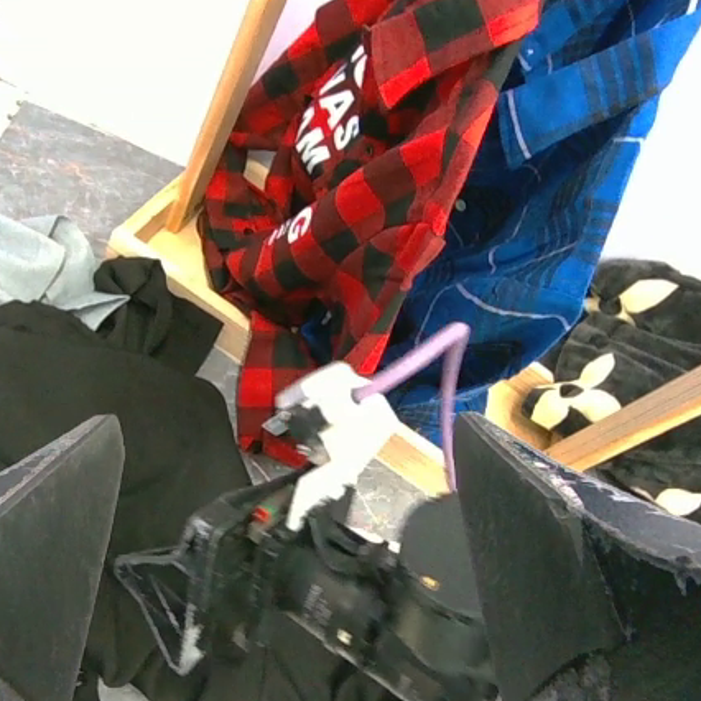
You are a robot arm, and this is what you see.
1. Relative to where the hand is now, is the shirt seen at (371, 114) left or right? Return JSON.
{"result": "right"}
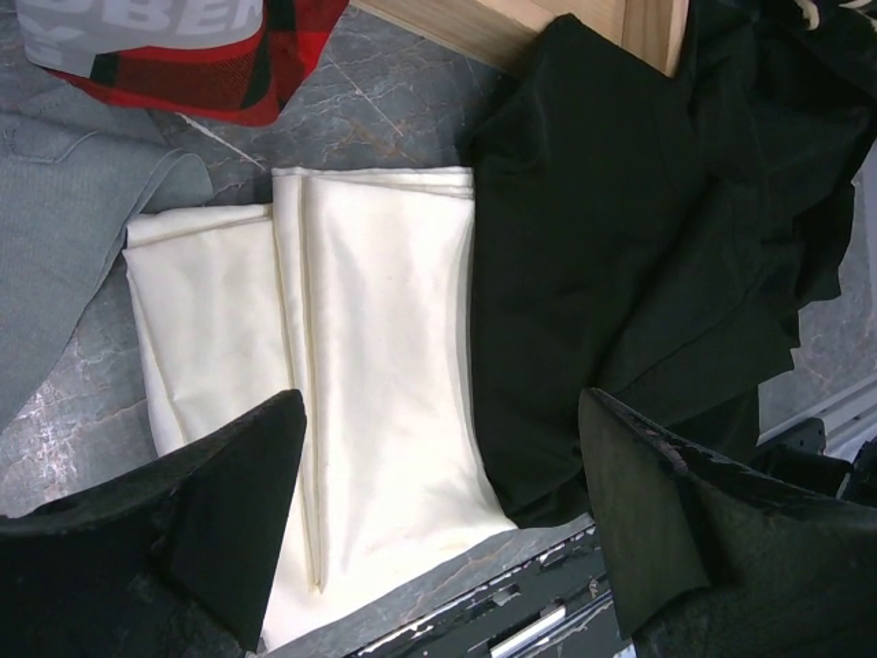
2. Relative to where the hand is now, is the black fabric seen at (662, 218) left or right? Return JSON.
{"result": "right"}
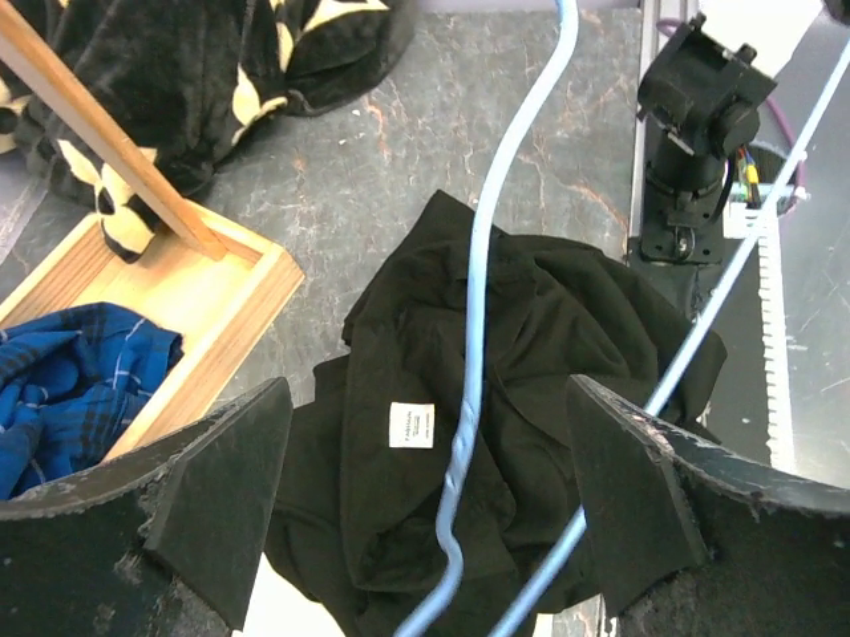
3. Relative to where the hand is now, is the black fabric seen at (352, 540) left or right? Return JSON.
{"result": "left"}
